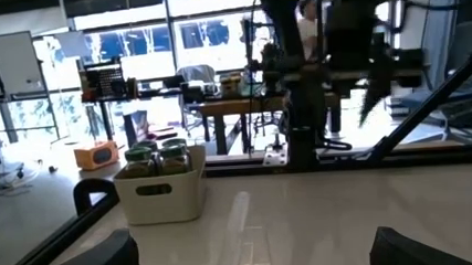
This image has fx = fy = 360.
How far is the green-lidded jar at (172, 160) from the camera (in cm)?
69.2
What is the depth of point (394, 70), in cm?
44.6
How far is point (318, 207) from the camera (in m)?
0.611
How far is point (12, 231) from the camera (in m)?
2.501
